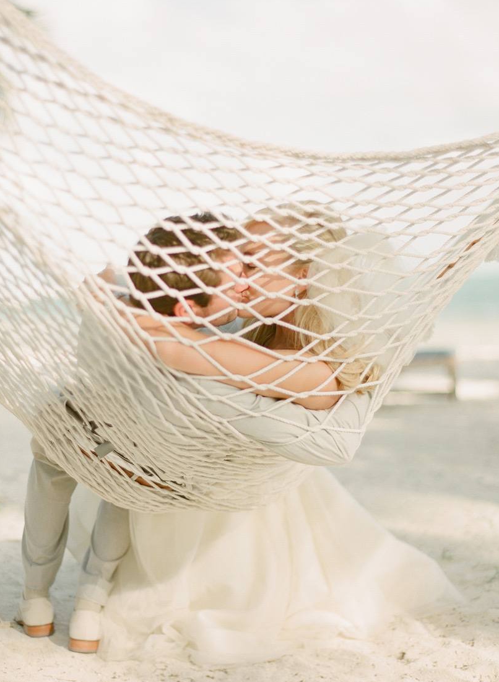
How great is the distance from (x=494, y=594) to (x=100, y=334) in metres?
1.18

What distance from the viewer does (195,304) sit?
1148 millimetres

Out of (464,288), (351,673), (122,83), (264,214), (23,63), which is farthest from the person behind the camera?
(122,83)

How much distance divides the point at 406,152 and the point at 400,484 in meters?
1.84

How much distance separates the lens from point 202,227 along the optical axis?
1.05 m

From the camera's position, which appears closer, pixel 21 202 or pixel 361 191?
pixel 21 202

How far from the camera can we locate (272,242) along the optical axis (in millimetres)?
1141

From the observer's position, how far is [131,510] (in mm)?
1418

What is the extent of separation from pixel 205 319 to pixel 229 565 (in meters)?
0.64

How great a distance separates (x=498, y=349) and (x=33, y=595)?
894 cm

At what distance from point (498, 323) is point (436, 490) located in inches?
536

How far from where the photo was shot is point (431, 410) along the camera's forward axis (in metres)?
4.42

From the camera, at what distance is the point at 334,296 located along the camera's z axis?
1213mm

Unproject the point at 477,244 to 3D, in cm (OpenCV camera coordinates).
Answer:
(41, -17, 128)

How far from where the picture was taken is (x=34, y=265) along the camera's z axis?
1012 mm

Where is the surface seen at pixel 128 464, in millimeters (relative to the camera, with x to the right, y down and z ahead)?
(-214, 217, 1244)

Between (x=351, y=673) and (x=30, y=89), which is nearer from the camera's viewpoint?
(x=30, y=89)

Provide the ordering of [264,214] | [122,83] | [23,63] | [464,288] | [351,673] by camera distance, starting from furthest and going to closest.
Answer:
1. [122,83]
2. [464,288]
3. [351,673]
4. [264,214]
5. [23,63]

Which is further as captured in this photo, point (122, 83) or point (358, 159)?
point (122, 83)

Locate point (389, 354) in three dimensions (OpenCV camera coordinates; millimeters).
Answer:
(250, 23, 1274)

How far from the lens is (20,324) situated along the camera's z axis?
113 centimetres

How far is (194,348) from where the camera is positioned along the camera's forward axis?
1.09 meters

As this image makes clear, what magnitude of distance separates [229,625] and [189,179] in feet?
2.98
